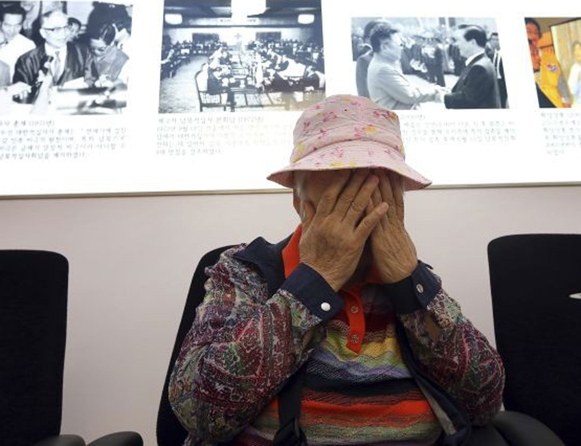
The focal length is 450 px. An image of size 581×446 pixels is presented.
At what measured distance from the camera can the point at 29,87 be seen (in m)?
1.39

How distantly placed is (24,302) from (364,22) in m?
1.29

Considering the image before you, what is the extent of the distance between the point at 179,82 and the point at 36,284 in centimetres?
79

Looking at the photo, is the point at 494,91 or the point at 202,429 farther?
the point at 494,91

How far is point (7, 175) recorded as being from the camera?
1.33 m

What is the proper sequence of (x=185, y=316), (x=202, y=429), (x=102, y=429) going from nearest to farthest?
(x=202, y=429) < (x=185, y=316) < (x=102, y=429)

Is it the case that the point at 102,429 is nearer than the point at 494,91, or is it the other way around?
the point at 102,429

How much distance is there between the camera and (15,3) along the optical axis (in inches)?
56.5

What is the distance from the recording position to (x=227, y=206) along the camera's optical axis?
137 cm

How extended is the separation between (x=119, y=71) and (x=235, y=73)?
1.19ft

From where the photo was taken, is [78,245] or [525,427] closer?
[525,427]

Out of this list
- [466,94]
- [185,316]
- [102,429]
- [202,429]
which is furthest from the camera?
[466,94]

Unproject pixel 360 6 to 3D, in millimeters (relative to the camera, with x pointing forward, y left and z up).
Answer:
(1515, -235, 731)

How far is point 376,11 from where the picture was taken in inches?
59.6

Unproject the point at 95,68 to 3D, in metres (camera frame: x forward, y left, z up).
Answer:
(1.41, 0.61, 0.49)

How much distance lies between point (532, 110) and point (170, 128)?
117 cm

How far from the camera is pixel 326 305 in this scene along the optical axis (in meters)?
0.68

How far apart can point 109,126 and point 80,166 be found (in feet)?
0.49

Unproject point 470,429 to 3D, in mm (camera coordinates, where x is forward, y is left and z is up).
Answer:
(705, -283, -325)

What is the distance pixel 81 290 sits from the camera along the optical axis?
4.28 feet

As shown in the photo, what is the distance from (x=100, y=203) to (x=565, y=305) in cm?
125

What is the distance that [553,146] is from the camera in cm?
144

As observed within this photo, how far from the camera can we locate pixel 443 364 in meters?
0.71
